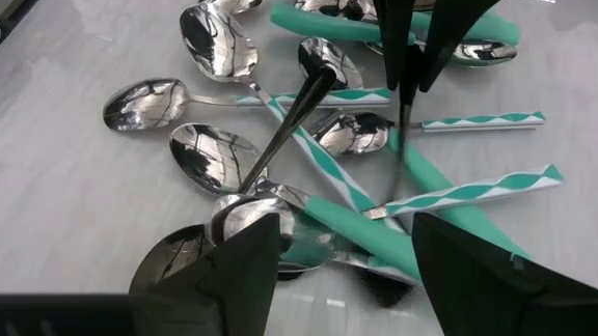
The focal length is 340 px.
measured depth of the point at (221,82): 22.1 cm
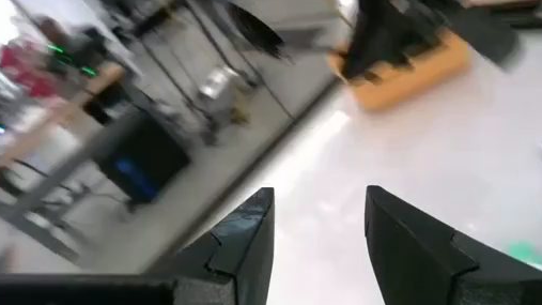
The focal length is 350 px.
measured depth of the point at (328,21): 332.6 cm
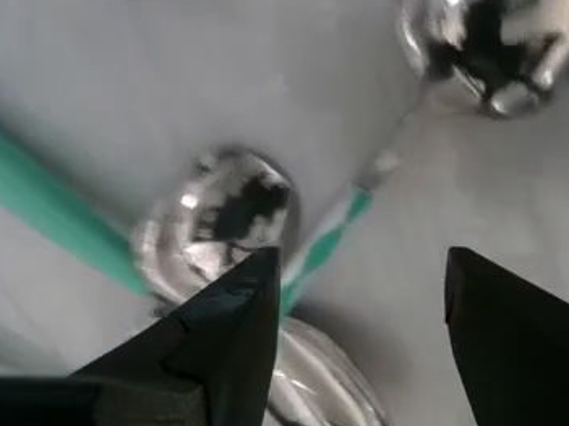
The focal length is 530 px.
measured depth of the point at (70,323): 18.3 cm
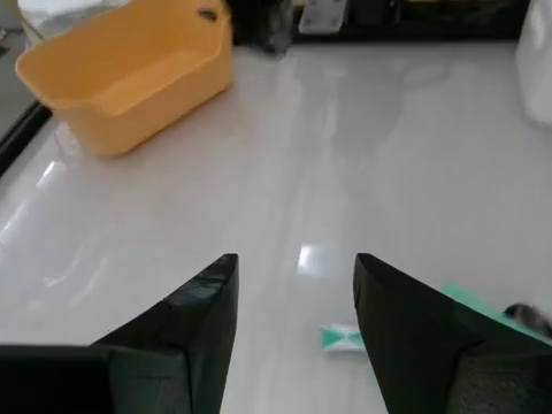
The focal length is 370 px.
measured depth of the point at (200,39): 44.2 cm
